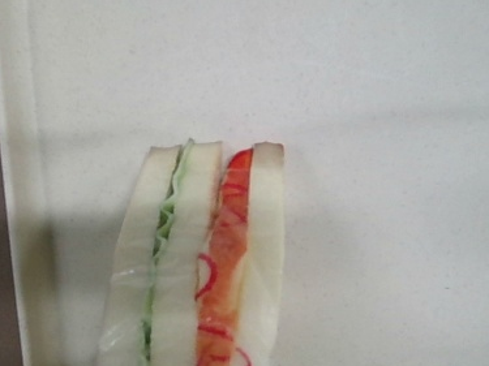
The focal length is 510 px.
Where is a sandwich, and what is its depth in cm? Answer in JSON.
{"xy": [193, 305], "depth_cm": 13.3}
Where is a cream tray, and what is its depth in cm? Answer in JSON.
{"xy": [428, 110], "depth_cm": 18.8}
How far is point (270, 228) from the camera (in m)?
0.153
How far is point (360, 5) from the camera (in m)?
0.184
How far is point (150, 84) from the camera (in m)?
0.188
